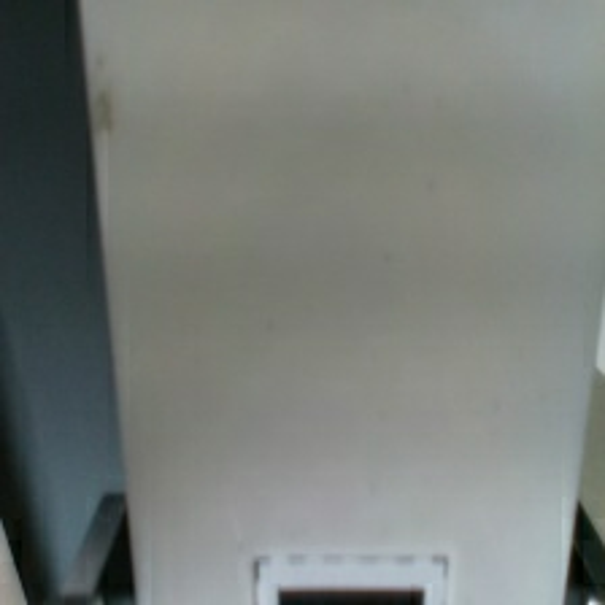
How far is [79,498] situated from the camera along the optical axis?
26.5 centimetres

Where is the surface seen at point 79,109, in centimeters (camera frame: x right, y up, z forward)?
(-12.0, 5.6, 22.7)

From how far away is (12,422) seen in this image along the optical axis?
25.3cm

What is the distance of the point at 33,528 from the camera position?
0.266 meters

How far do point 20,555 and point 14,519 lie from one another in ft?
0.049

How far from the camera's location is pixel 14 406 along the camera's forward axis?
25.2 cm

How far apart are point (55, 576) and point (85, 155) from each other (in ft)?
0.510

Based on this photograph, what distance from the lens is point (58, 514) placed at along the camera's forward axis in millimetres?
266

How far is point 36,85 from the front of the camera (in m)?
0.223

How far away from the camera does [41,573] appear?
27.3cm

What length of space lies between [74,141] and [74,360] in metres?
0.071

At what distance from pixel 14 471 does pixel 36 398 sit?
0.032 meters

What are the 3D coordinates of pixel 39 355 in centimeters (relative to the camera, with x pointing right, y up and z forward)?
(-15.5, -1.9, 24.8)

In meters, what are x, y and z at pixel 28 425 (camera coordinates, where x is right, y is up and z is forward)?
(-0.165, -0.043, 0.254)

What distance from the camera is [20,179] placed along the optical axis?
9.09 inches

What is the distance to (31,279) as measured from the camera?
24.0cm
